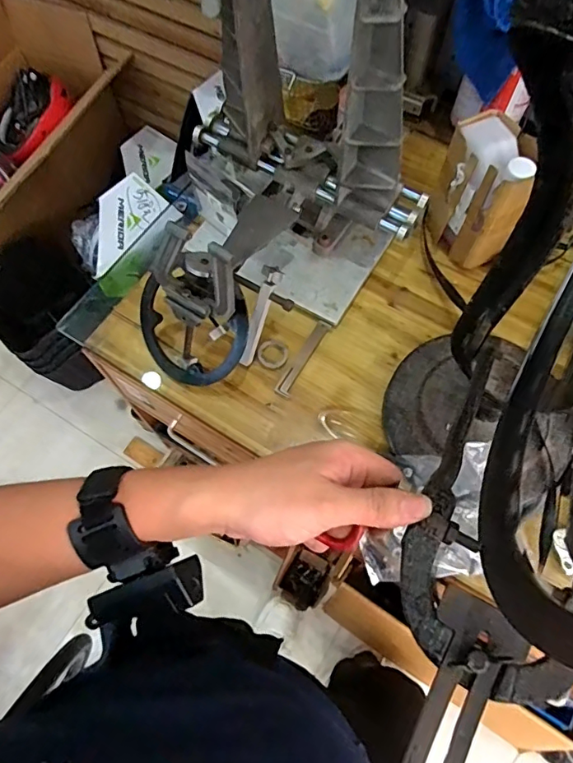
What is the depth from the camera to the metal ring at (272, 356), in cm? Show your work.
Edges: (256, 355), (288, 355)
Physical size across the line of sight ~ 4.7 cm
Apparent size = 288 - 256 = 32 px
Focal length ~ 490 px
Depth = focal length * physical size / apparent size = 490 * 4.7 / 32 = 72.0 cm
